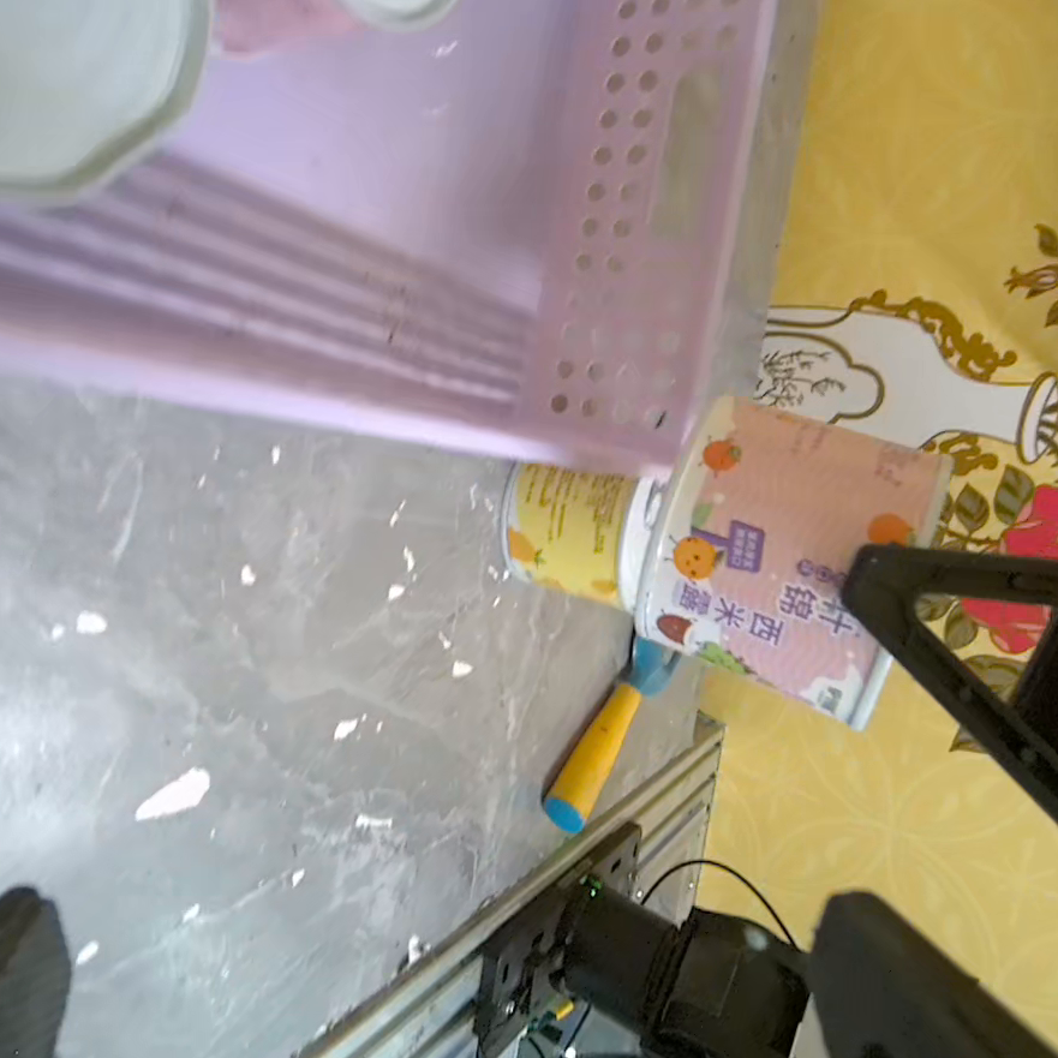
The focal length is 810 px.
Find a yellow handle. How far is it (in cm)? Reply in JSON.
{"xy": [569, 799], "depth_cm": 46.6}
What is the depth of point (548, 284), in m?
0.375
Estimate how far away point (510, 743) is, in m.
0.434
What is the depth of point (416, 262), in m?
0.304
